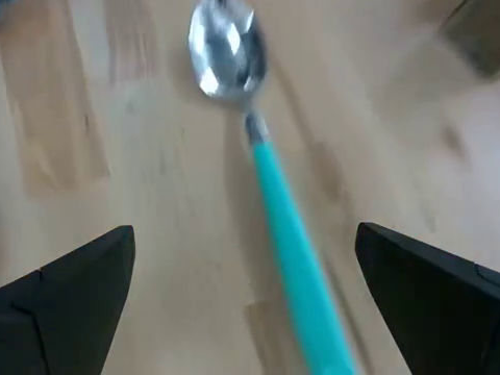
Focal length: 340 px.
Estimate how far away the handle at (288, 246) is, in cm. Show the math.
Actual size ~ 1.7 cm
Edges: (275, 251), (310, 240)
Size in pixels = sqrt((310 - 275)**2 + (251 - 240)**2) = 37 px
Depth = focal length * actual size / size in pixels = 340 * 1.7 / 37 = 15.6 cm
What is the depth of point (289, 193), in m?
0.166
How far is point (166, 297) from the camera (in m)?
0.159
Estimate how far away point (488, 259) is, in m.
0.160
